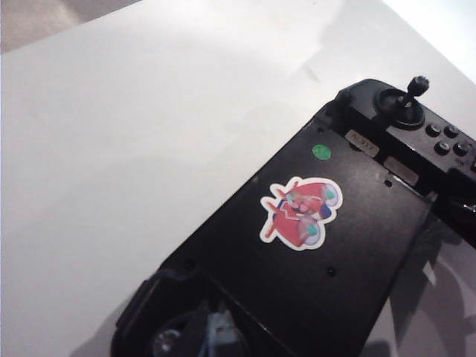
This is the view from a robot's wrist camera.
- gripper approach offset of the pinkish sticker: 77 millimetres
- the pinkish sticker side-to-side offset relative to the gripper: right by 38 millimetres
